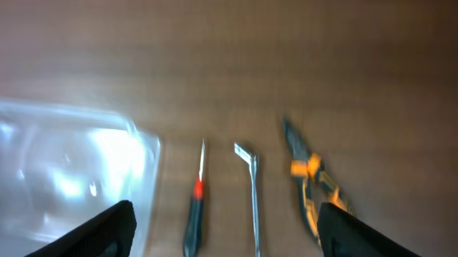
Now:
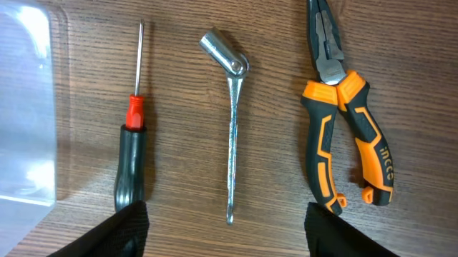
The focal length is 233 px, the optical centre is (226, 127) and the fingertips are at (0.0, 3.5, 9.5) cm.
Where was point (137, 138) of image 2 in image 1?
[199, 204]
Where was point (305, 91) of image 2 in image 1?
[291, 169]
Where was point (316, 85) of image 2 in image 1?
[296, 163]
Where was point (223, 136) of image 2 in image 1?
[249, 202]
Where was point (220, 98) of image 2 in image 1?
[245, 180]
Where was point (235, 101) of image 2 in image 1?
[254, 176]
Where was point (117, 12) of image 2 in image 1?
[190, 138]
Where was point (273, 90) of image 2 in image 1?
[273, 173]
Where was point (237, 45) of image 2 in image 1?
[251, 149]
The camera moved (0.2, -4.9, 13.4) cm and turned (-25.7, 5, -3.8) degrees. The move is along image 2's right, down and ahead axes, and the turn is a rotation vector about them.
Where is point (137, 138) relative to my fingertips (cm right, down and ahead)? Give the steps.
In image 1: (199, 204)
Lens distortion: small
Corrected for the turn = (199, 204) rotated by (25.7, -5, 3.8) degrees = (178, 94)
Shift in y = 94 - 138 = -44 px
Pixels from centre = 94 - 127 = -33 px
Depth = (focal length · move down - pixels from centre · move ahead) / shift = (233 · (-4.9) - (-33) · 13.4) / (-44) = (-1141.7 - (-442.2)) / (-44) = -699.5 / (-44) = 15.9 cm
Right of the camera = (x - centre x) · depth / focal length = (137 - 226) · 15.9 / 233 = -6.1 cm
Down from the camera = (y - centre y) · depth / focal length = (138 - 127) · 15.9 / 233 = 0.8 cm
Offset = (right, down, depth) - fingertips = (-6.1, 0.8, 15.9) - (0.0, 3.5, 9.5) = (-6.1, -2.7, 6.4) cm
Between the fingers? no
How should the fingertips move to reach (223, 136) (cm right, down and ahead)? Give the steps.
In image 1: (249, 202)
Lens distortion: small
Corrected for the turn = (249, 202) rotated by (25.7, -5, 3.8) degrees = (226, 95)
Shift in y = 95 - 136 = -41 px
Pixels from centre = 95 - 127 = -32 px
Depth = (focal length · move down - pixels from centre · move ahead) / shift = (233 · (-4.9) - (-32) · 13.4) / (-41) = (-1141.7 - (-428.8)) / (-41) = -712.9 / (-41) = 17.4 cm
Right of the camera = (x - centre x) · depth / focal length = (223 - 226) · 17.4 / 233 = -0.2 cm
Down from the camera = (y - centre y) · depth / focal length = (136 - 127) · 17.4 / 233 = 0.7 cm
Offset = (right, down, depth) - fingertips = (-0.2, 0.7, 17.4) - (0.0, 3.5, 9.5) = (-0.2, -2.8, 7.9) cm
Between the fingers? no
